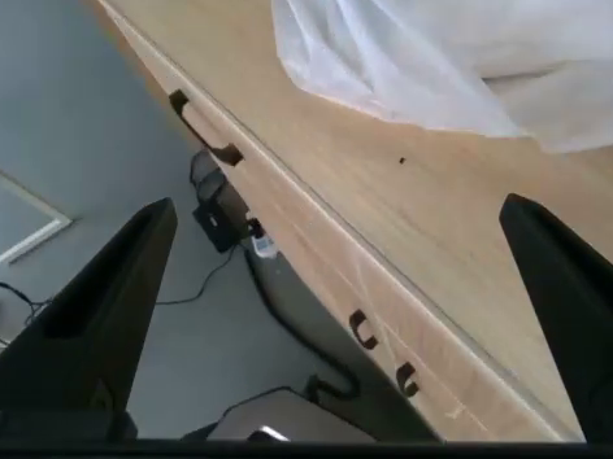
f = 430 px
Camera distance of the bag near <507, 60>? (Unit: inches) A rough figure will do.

7in

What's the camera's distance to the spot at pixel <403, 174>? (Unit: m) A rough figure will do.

0.21m

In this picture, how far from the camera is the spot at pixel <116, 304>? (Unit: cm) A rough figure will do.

8cm

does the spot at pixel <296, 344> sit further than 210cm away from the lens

No

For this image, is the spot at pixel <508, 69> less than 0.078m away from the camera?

No

